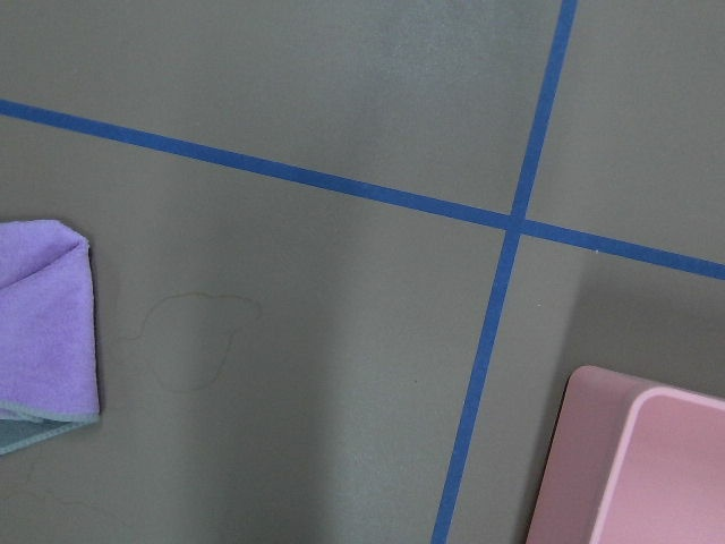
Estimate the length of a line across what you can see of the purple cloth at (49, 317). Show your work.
Physical size: about 14.7 cm
Endpoints: (49, 220), (49, 436)
Size in the image = 436 - 220 = 216 px
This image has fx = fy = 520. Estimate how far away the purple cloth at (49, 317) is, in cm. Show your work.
Distance = focal length * physical size / size in the image = 520 * 14.7 / 216 = 35.4 cm
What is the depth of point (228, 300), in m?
0.356
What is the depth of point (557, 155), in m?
0.347
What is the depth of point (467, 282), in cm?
35.1
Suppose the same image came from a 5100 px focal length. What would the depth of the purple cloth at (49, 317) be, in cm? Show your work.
Distance = focal length * physical size / size in the image = 5100 * 14.7 / 216 = 347.1 cm
